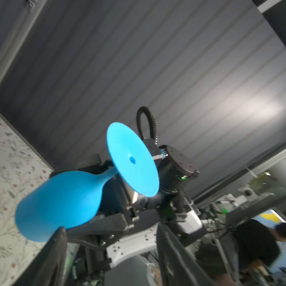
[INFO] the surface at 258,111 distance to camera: 67.9cm.
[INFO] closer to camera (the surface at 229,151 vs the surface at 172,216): The surface at 172,216.
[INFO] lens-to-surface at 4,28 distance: 51.8cm.
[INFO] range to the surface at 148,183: 14.6cm.
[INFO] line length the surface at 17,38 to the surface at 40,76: 15.9cm.
